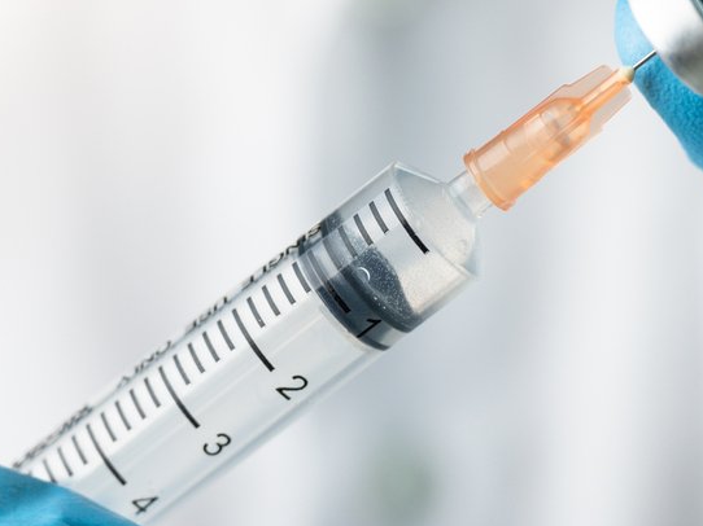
Tell me the distance from the viewpoint to the silver crimp seal seen at (693, 26).
17.5cm.
How far back from the lens is the syringe needle seen at (549, 134)?
18.9cm.
Depth estimate for the spot at pixel (614, 437), please.
27.5cm.
What's the distance from my viewpoint to the spot at pixel (493, 474)?
27.6cm.
Depth of the spot at pixel (659, 345) from the viewer?
27.6cm.
In the actual world, the syringe needle seen at (549, 134) is how far from the silver crimp seal seen at (693, 26)?
2.0cm.
From this vantage point, how far off is the spot at pixel (464, 505)?
27.6cm.
